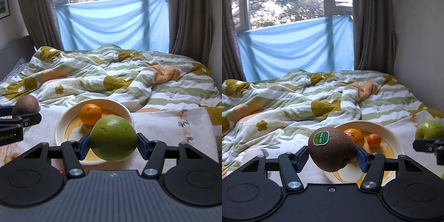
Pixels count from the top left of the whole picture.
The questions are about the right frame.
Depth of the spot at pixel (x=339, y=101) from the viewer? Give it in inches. 30.9 inches
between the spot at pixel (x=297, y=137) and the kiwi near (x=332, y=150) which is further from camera The spot at pixel (x=297, y=137)
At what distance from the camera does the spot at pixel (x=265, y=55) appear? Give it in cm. 118.6 centimetres
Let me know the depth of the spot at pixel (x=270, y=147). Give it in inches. 12.6 inches
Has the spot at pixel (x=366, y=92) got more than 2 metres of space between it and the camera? No
